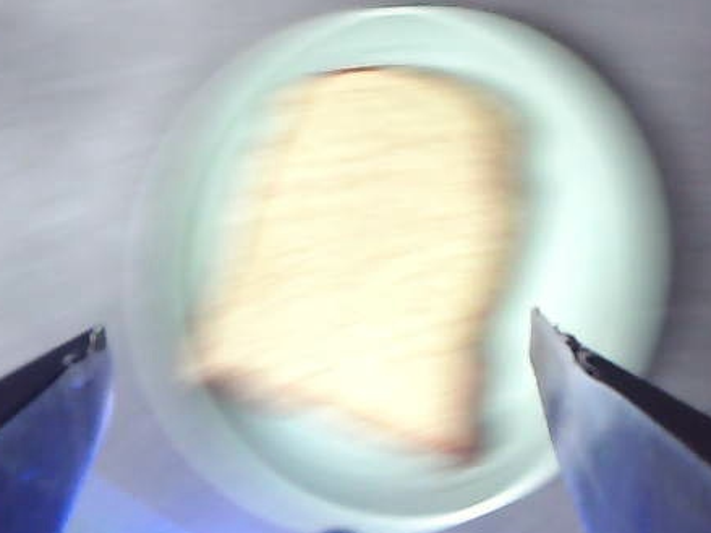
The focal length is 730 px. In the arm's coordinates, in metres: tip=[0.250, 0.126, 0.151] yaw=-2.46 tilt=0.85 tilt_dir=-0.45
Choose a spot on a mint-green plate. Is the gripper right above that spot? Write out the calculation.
Mint-green plate: pixel (593, 255)
Going straight down, the gripper lands at: (502, 419)
Error right in the image ≈ 0.038 m
Error up in the image ≈ 0.054 m
Image right, in the arm's axes = (cos(yaw), sin(yaw)) = (cos(-2.46), sin(-2.46)) = (-0.777, -0.630)
Image up, in the arm's axes = (-sin(yaw), cos(yaw)) = (0.630, -0.777)
Move = error right × image right + error up × image up = 0.038 × (-0.777, -0.630) + 0.054 × (0.630, -0.777) = (0.004, -0.066) m
Goal = tip + move = (0.250, 0.126) + (0.004, -0.066) = (0.254, 0.060) m
Length of the move = √(0.004² + (-0.066)²) = 0.066 m
Lined up (within 0.02 m)? 0.066 ≥ 0.02, so no
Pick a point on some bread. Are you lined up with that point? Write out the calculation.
Bread: pixel (355, 287)
Going straight down, the gripper lands at: (502, 419)
Error right in the image ≈ -0.045 m
Error up in the image ≈ 0.046 m
Image right, in the arm's axes = (cos(yaw), sin(yaw)) = (cos(-2.46), sin(-2.46)) = (-0.777, -0.630)
Image up, in the arm's axes = (-sin(yaw), cos(yaw)) = (0.630, -0.777)
Move = error right × image right + error up × image up = -0.045 × (-0.777, -0.630) + 0.046 × (0.630, -0.777) = (0.064, -0.007) m
Goal = tip + move = (0.250, 0.126) + (0.064, -0.007) = (0.314, 0.119) m
Length of the move = √(0.064² + (-0.007)²) = 0.064 m
Lined up (within 0.02 m)? 0.064 ≥ 0.02, so no
